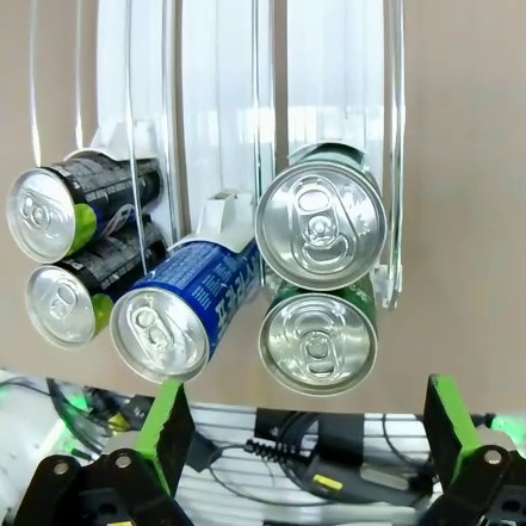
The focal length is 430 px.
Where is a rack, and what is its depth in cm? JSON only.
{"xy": [199, 91], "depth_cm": 28.4}
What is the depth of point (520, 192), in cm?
29.2
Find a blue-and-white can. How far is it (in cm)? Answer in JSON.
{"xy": [169, 322], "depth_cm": 18.7}
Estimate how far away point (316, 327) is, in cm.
17.9
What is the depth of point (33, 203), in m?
0.195
